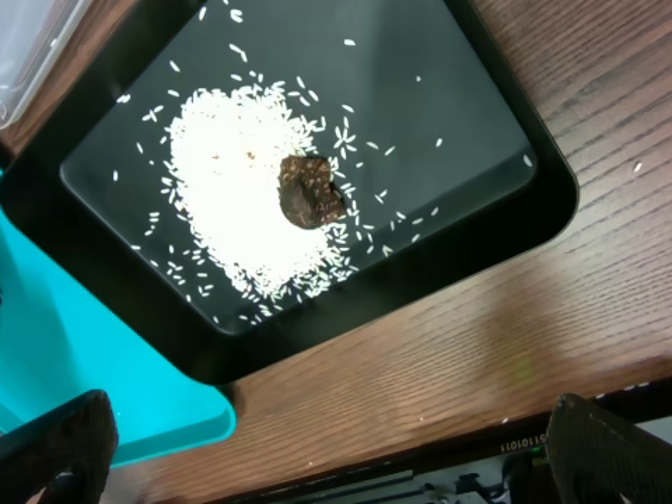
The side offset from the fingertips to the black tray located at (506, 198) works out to 9 cm right.
